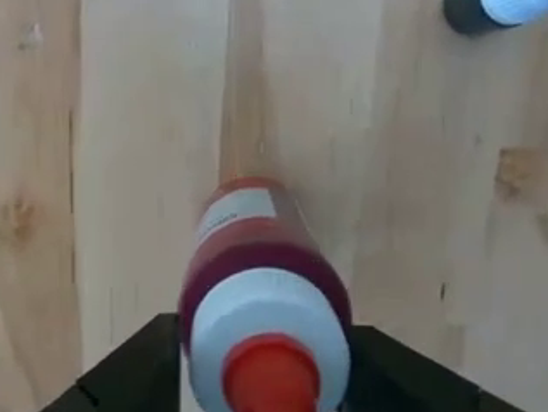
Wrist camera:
(1) How far from the camera would you say the dark red food coloring bottle at column 261, row 281 is?
Solution: 9.2 centimetres
(2) Of the surface at column 305, row 54 and the white collar at column 218, row 317, which one is farther from the camera?
Solution: the surface at column 305, row 54
(3) Say how far the surface at column 536, row 201 is from the white collar at column 218, row 317.
Solution: 14.6 centimetres
(4) From the camera, how far is the surface at column 38, row 135?
Solution: 17.0 centimetres
(5) What's the camera's distance to the surface at column 452, row 90?
Solution: 18.6 centimetres
(6) Give me the depth of the surface at column 536, row 201.
Solution: 19.7 centimetres
(7) What is the Euclidean distance between the surface at column 232, row 80 and the dark red food coloring bottle at column 261, row 281?
Solution: 9.8 centimetres
(8) Estimate the depth separation of the surface at column 543, row 196 relative to the surface at column 222, row 6.
Solution: 2.6 centimetres
